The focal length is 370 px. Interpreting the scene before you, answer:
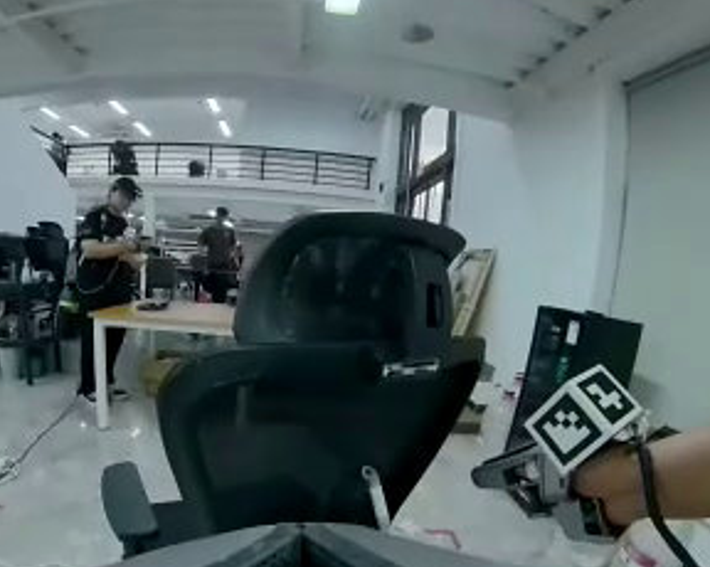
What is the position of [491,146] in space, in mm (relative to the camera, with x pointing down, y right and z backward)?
(-1409, 1403, -3777)

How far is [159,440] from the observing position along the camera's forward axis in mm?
1969

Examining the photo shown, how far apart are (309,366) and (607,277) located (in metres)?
2.617

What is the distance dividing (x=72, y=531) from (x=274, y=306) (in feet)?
5.083

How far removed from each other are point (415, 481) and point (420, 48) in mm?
3197

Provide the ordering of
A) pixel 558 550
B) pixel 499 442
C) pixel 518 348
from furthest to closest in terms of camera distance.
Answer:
pixel 518 348
pixel 499 442
pixel 558 550

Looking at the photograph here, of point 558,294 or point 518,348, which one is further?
point 518,348

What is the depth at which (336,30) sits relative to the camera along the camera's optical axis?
2.668m

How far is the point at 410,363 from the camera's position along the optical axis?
420mm

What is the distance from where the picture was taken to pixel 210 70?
2.833 meters

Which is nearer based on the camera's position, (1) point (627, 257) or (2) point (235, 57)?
(1) point (627, 257)

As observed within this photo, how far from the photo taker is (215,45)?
2789mm

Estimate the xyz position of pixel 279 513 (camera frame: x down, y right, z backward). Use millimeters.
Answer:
(329, -101, -462)

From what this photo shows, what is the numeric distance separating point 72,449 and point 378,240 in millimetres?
2247

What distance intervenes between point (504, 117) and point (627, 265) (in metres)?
1.800

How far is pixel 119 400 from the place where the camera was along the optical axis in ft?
7.994

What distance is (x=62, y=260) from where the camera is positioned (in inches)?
124.66

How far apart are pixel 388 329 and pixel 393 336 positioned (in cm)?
1.0

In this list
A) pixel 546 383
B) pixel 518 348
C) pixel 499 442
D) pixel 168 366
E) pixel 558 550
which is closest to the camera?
pixel 558 550

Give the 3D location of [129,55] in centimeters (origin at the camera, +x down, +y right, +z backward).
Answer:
(-205.0, -183.5, -268.2)

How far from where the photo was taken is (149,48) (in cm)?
269.4

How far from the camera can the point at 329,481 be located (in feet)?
1.631

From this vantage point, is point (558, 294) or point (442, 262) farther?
point (558, 294)
